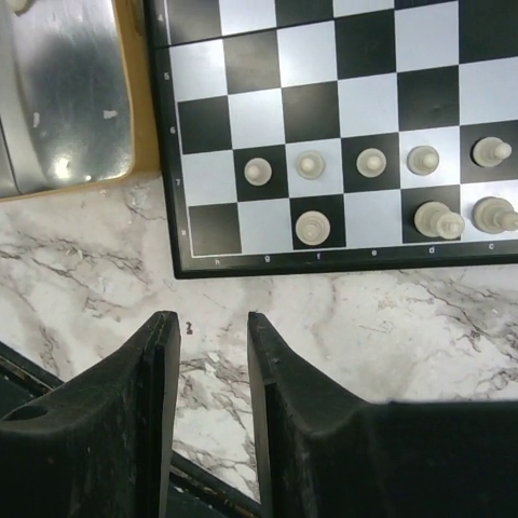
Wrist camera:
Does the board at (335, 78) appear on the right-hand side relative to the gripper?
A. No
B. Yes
B. Yes

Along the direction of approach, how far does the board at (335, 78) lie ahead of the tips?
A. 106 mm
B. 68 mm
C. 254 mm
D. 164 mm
D. 164 mm

